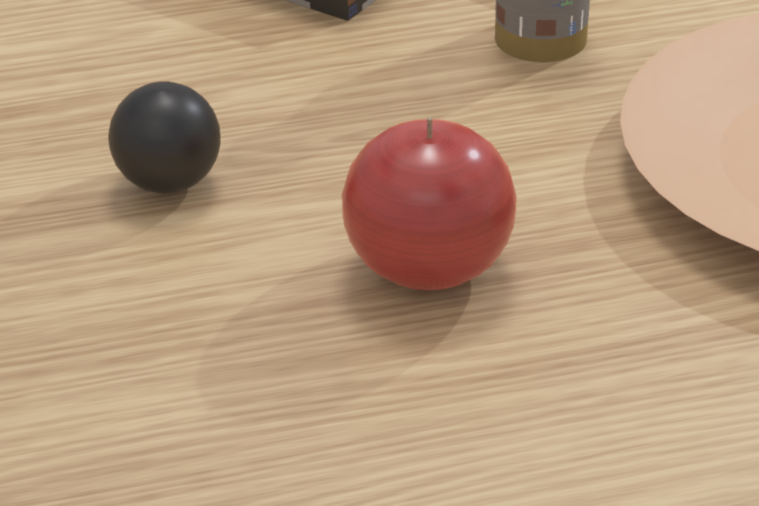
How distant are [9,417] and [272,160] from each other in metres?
0.228

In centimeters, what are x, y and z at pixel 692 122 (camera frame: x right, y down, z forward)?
(16.5, -6.9, 102.9)

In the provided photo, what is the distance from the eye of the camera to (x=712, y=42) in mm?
1075

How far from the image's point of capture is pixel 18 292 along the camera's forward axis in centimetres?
93.2

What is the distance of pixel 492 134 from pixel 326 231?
12.3 centimetres

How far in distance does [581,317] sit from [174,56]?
0.319 metres

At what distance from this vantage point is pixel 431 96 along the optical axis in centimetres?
107.0

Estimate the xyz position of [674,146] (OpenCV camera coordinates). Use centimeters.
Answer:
(15.2, -5.5, 100.5)

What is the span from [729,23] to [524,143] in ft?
0.482

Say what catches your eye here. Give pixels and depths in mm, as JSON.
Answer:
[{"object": "ball", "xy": [164, 137], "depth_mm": 959}]

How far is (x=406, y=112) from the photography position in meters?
1.057

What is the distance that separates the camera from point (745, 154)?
3.329 feet

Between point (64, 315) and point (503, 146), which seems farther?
point (503, 146)

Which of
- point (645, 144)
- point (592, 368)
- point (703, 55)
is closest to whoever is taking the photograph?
point (592, 368)

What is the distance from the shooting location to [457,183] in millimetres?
884

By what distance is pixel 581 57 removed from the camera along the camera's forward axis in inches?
43.37

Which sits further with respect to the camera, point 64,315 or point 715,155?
point 715,155

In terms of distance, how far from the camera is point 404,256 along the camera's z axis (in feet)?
2.925
